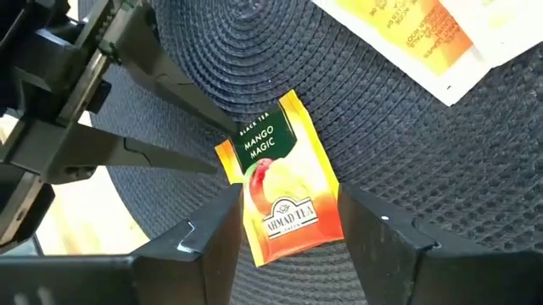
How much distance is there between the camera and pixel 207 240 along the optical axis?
0.063m

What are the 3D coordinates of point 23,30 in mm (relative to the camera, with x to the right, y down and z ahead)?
(-103, -51, 115)

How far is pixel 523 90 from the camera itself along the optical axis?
9.7 cm

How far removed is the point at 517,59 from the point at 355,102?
0.190 ft

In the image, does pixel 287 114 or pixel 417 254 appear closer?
pixel 417 254

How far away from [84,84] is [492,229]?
0.191 m

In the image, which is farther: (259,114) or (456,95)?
(259,114)

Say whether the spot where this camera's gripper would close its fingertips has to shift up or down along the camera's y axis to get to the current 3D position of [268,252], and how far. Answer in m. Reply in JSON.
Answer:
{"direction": "down", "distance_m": 0.040}

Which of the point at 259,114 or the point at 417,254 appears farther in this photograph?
the point at 259,114

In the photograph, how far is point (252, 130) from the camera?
161mm

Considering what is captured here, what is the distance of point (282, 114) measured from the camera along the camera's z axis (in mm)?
150

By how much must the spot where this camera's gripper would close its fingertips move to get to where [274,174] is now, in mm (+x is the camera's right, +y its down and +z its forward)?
(-8, -6, 46)

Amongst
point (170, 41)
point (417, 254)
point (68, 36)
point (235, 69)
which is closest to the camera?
point (417, 254)

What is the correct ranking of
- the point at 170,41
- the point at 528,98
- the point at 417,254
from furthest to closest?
the point at 170,41 > the point at 528,98 > the point at 417,254

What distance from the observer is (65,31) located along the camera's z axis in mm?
125

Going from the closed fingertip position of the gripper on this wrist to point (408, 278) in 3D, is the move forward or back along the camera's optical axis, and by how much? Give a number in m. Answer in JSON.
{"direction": "back", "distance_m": 0.045}

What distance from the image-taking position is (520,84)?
9.7cm

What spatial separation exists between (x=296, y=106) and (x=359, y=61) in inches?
1.47

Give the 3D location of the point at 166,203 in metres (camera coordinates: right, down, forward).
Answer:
(-0.079, 0.040, 0.210)

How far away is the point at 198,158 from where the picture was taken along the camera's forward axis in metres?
0.187

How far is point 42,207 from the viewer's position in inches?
5.43

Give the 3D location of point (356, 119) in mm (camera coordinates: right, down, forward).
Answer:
(41, -15, 130)

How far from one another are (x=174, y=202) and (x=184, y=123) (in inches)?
2.35

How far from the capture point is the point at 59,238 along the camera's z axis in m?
0.322

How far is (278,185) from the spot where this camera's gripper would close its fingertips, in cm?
4.5

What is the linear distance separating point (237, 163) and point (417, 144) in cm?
9.7
